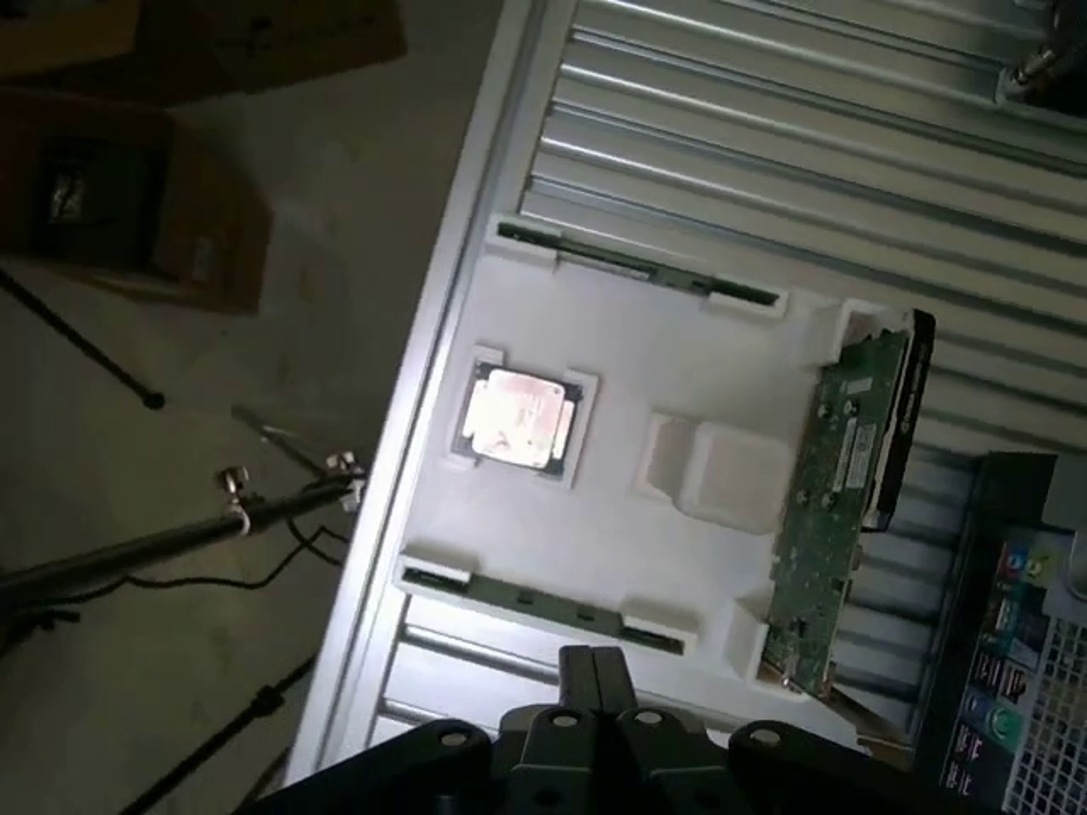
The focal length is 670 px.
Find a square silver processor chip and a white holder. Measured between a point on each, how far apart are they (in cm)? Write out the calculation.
Square silver processor chip: at (518, 416), depth ≈ 31.7 cm
White holder: at (714, 365), depth ≈ 32.9 cm
Difference in the image plane ≈ 9.9 cm
Depth difference = 32.9 - 31.7 = 1.2 cm
Straight-line distance = √(difference in the image plane² + depth difference²) = √(9.9² + 1.2²) = 10.0 cm
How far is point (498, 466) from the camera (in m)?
0.330
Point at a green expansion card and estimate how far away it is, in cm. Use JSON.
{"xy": [834, 500], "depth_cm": 27.4}
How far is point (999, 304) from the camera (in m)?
0.335
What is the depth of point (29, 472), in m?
1.217
